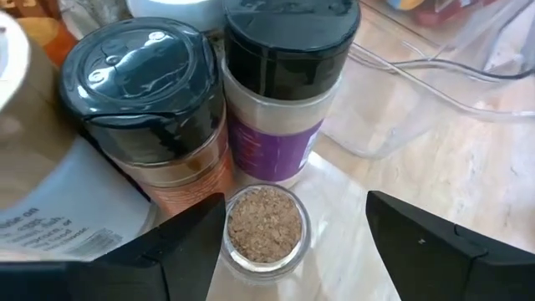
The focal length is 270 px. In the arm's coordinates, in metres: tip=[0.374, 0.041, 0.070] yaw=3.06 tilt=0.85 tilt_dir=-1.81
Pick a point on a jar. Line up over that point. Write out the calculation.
Jar: at (156, 76)
Where the gripper would land: (265, 235)
Error right in the image ≈ -0.051 m
Error up in the image ≈ 0.024 m
Image right, in the arm's axes = (cos(yaw), sin(yaw)) = (cos(3.06), sin(3.06)) = (-0.997, 0.082)
Image up, in the arm's axes = (-sin(yaw), cos(yaw)) = (-0.082, -0.997)
Move = error right * image right + error up * image up = -0.051 * (-0.997, 0.082) + 0.024 * (-0.082, -0.997) = (0.049, -0.028) m
Goal = tip + move = (0.374, 0.041) + (0.049, -0.028) = (0.423, 0.013) m
Distance to move = sqrt(0.049^2 + (-0.028)^2) = 0.056 m
Lined up before moving (within 0.02 m)? 0.056 >= 0.02, so no
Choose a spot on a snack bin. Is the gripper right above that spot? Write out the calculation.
Snack bin: at (411, 86)
Where the gripper would land: (265, 235)
Error right in the image ≈ 0.132 m
Error up in the image ≈ 0.135 m
Image right, in the arm's axes = (cos(yaw), sin(yaw)) = (cos(3.06), sin(3.06)) = (-0.997, 0.082)
Image up, in the arm's axes = (-sin(yaw), cos(yaw)) = (-0.082, -0.997)
Move = error right * image right + error up * image up = 0.132 * (-0.997, 0.082) + 0.135 * (-0.082, -0.997) = (-0.143, -0.124) m
Goal = tip + move = (0.374, 0.041) + (-0.143, -0.124) = (0.231, -0.083) m
Distance to move = sqrt((-0.143)^2 + (-0.124)^2) = 0.189 m
Lined up (within 0.02 m)? 0.189 >= 0.02, so no
